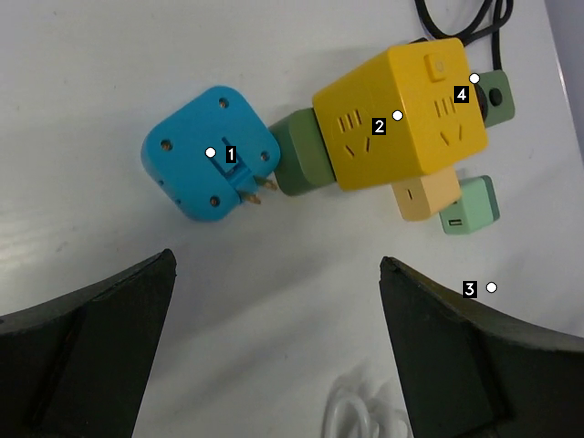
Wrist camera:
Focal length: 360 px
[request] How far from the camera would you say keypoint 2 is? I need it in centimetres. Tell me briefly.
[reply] Somewhere near 15.8 centimetres.
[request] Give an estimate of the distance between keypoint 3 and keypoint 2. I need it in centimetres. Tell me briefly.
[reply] I get 24.8 centimetres.
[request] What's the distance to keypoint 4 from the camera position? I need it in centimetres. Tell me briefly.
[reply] Depth: 29.3 centimetres.
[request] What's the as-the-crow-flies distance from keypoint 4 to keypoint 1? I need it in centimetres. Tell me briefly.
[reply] Somewhere around 23.8 centimetres.
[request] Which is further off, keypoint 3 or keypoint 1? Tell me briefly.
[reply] That would be keypoint 3.
